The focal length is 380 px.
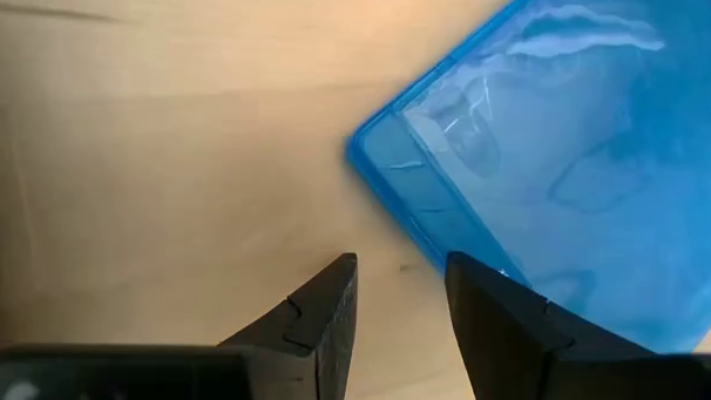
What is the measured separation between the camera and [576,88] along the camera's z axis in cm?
13.5

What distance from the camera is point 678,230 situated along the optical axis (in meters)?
0.16

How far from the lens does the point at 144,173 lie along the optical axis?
99 mm

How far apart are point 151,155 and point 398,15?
0.09m

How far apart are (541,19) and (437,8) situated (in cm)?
3.7

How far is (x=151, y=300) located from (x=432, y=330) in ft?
0.29

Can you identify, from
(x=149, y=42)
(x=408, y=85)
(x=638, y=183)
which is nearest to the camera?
(x=149, y=42)

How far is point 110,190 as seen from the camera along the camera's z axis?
9.6 centimetres

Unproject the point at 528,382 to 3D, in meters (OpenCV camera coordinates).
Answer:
(0.027, 0.029, 0.060)

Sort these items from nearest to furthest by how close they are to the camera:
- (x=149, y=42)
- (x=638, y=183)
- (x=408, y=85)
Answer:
(x=149, y=42) → (x=408, y=85) → (x=638, y=183)

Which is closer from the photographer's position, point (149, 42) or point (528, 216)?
point (149, 42)

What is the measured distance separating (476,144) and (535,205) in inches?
1.23

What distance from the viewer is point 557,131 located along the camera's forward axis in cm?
13.3

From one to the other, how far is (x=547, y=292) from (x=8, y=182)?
0.16 meters

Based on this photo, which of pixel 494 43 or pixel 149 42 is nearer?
pixel 149 42

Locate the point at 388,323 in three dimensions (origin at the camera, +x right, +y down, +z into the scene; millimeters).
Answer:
(11, 40, 125)

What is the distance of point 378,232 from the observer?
121mm

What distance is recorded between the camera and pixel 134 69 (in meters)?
0.10

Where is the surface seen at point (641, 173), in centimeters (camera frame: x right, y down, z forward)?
(11.2, -1.1, 14.7)

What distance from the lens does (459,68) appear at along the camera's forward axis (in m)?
0.12

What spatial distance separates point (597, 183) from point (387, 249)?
85 mm

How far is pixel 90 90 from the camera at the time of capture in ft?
0.31
